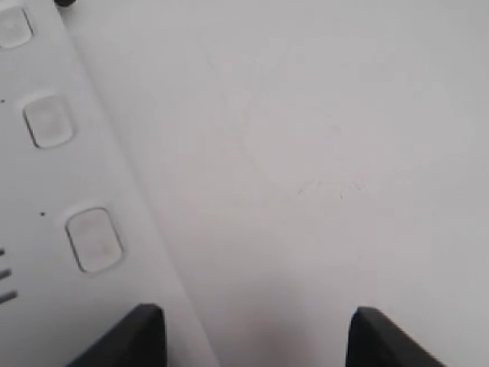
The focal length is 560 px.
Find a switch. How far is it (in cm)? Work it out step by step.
Position in the image: (90, 232)
Endpoints: (72, 247), (115, 233)
Size in pixels = sqrt((115 - 72)^2 + (247 - 233)^2) = 45 px
Actual size: about 1.1 cm
Distance = focal length * actual size / size in pixels = 560 * 1.1 / 45 = 13.7 cm
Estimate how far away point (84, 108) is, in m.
0.156
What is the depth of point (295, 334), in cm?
15.7
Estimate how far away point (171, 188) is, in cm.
17.5
